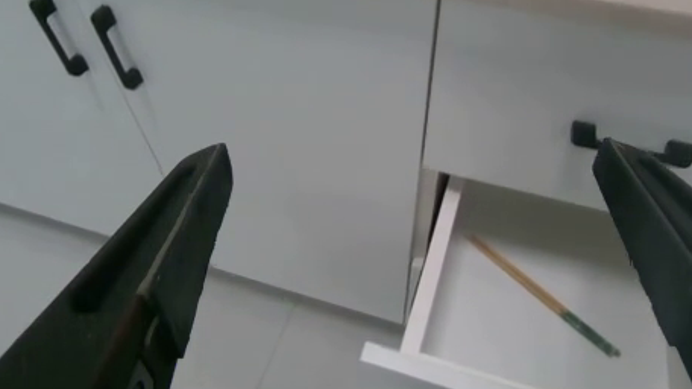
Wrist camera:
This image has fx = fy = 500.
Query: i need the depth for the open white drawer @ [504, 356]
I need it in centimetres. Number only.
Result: 59.4
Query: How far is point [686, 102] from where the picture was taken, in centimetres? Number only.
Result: 36.2
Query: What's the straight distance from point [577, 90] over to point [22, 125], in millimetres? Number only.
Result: 752
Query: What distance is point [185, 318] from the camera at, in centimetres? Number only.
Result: 9.8
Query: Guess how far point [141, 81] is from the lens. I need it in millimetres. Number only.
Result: 570
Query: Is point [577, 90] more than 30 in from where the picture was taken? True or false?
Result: False
